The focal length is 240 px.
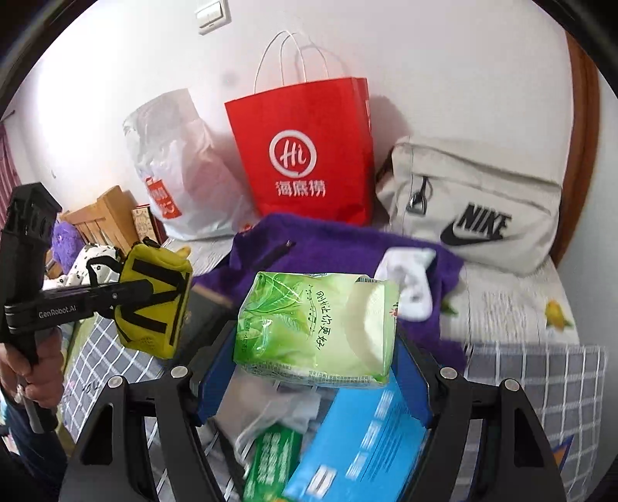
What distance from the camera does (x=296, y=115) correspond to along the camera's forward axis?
1.040 ft

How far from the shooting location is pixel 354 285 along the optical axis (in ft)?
0.357

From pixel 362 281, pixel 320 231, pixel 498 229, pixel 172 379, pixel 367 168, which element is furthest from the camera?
pixel 320 231

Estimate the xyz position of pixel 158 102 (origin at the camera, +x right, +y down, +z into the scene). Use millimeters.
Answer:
(-270, -279, 276)

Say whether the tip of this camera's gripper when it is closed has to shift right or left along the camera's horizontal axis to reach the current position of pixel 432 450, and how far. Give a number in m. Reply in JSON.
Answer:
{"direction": "right", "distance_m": 0.029}

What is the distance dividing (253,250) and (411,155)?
1.044 feet

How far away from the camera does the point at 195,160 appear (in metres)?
0.377

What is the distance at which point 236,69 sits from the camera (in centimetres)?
37.5

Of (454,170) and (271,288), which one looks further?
(454,170)

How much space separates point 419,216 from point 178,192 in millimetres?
427

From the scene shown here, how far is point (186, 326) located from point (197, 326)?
0.052 feet

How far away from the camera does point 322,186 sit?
0.391 metres

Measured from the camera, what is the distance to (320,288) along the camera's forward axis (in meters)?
0.112

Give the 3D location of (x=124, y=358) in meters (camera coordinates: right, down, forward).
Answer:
(-0.325, 0.164, 0.288)

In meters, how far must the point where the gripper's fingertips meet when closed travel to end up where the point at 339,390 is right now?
0.099

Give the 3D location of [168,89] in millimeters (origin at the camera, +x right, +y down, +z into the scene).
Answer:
(-395, -472, 427)

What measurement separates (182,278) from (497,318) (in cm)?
39.7

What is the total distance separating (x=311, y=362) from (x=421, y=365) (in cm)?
4.6

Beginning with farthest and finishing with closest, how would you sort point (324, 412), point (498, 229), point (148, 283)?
point (498, 229)
point (324, 412)
point (148, 283)

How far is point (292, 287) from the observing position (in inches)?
4.55

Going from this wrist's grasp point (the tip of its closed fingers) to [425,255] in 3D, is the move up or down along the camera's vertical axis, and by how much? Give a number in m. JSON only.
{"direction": "up", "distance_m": 0.046}

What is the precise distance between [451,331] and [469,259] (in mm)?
136

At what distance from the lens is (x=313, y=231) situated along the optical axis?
1.402 ft

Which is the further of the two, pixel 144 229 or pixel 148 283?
pixel 144 229

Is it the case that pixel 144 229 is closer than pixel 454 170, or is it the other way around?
pixel 454 170

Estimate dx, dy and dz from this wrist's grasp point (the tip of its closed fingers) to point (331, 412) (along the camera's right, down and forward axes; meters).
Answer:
(0.014, 0.091, 0.045)

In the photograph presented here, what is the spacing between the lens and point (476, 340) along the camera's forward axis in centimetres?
23.5
